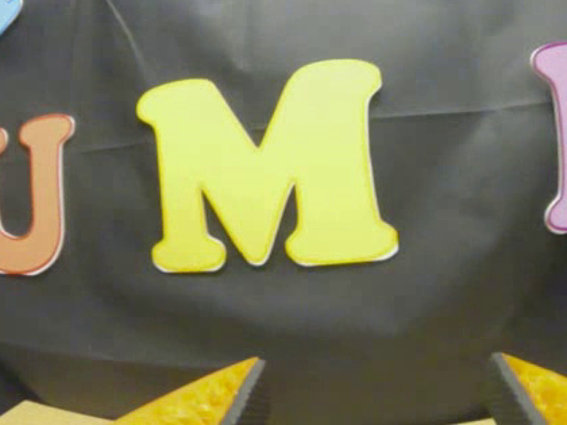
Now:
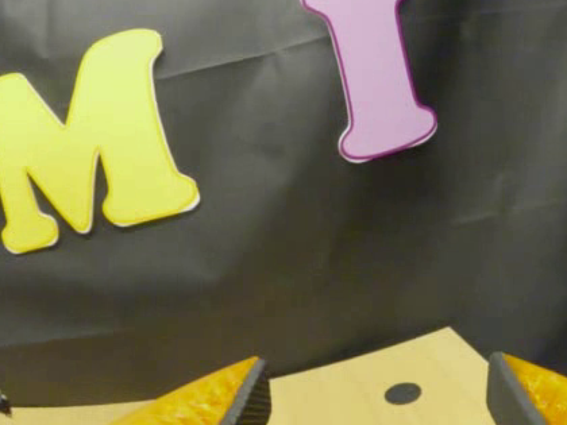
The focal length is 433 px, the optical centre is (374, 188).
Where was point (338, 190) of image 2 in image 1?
[531, 257]
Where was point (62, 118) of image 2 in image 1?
[256, 139]
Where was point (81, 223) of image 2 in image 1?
[256, 254]
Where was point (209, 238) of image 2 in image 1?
[398, 290]
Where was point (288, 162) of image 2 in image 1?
[495, 225]
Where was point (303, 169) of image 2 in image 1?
[506, 233]
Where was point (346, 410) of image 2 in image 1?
out of view
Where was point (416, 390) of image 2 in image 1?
out of view
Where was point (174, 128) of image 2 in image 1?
[383, 172]
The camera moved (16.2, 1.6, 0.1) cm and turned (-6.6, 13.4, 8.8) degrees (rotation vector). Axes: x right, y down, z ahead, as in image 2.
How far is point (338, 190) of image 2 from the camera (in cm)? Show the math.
Same point in image 1: (531, 257)
Lens distortion: too large to triangulate
Depth by eye ≈ 68.1 cm
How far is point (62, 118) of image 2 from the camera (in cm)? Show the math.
Same point in image 1: (256, 139)
Lens distortion: too large to triangulate
Depth by eye ≈ 53.7 cm
